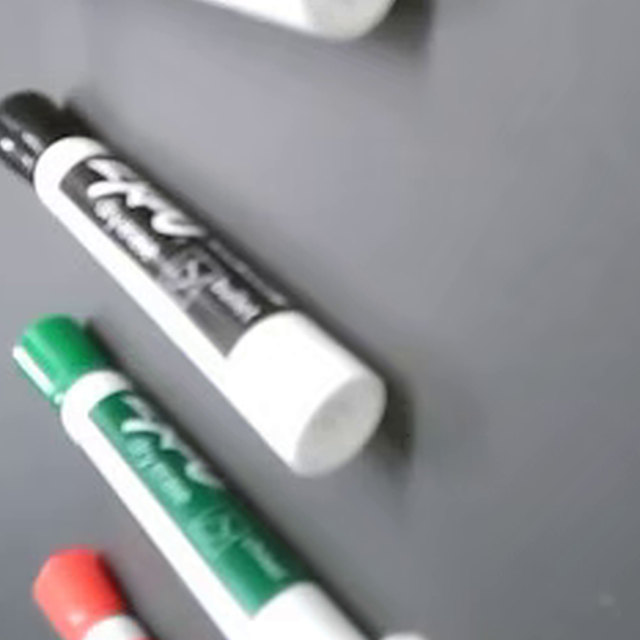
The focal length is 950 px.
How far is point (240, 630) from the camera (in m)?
0.167
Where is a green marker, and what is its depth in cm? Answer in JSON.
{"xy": [292, 635], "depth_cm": 15.9}
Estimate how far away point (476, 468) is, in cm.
12.9
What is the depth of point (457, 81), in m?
0.117
